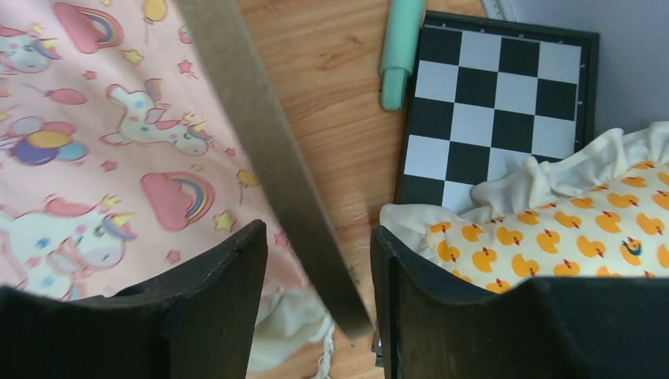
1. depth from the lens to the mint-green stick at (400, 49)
31.5cm, roughly.
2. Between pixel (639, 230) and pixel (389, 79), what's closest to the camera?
The nearer one is pixel (639, 230).
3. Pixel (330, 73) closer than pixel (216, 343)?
Nope
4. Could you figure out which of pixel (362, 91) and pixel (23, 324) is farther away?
Pixel (362, 91) is further away.
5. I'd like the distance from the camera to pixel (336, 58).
I'd estimate 34.8cm.
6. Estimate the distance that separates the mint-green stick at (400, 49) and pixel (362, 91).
Estimated: 5.3cm.
